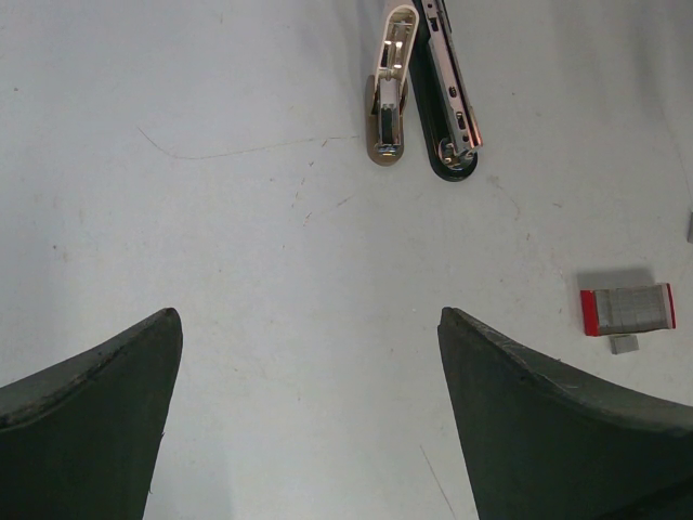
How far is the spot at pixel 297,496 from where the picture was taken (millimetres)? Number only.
325
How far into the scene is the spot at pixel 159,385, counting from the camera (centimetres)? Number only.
12.4
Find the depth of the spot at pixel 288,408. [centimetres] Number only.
33.1
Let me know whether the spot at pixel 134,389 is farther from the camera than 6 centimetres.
Yes.
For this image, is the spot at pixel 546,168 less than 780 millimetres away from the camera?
Yes.
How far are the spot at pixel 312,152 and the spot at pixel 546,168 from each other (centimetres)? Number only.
19.0
